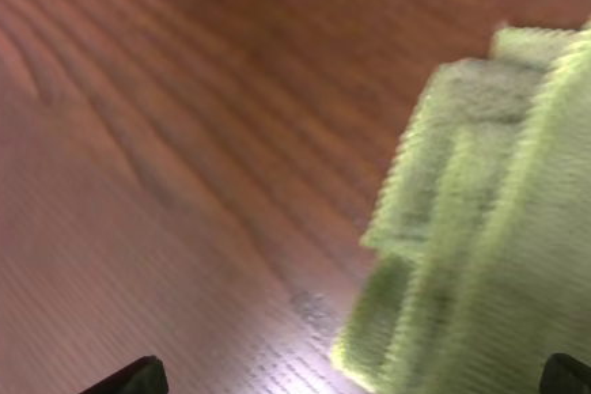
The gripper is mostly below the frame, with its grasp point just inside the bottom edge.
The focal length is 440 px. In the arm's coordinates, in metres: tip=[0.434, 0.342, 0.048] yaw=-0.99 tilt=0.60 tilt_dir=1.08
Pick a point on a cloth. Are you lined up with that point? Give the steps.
Cloth: pixel (569, 258)
Spot straight below the gripper: (401, 346)
Offset right in the image ≈ 0.050 m
Offset up in the image ≈ 0.029 m
Image right, in the arm's axes = (cos(yaw), sin(yaw)) = (cos(-0.99), sin(-0.99)) = (0.549, -0.836)
Image up, in the arm's axes = (-sin(yaw), cos(yaw)) = (0.836, 0.549)
Move = offset right × image right + offset up × image up = 0.050 × (0.549, -0.836) + 0.029 × (0.836, 0.549) = (0.052, -0.026) m
New position = tip + move = (0.434, 0.342) + (0.052, -0.026) = (0.486, 0.316) m
Distance to move = √(0.052² + (-0.026)²) = 0.058 m
Lined up (within 0.02 m)? 0.058 ≥ 0.02, so no
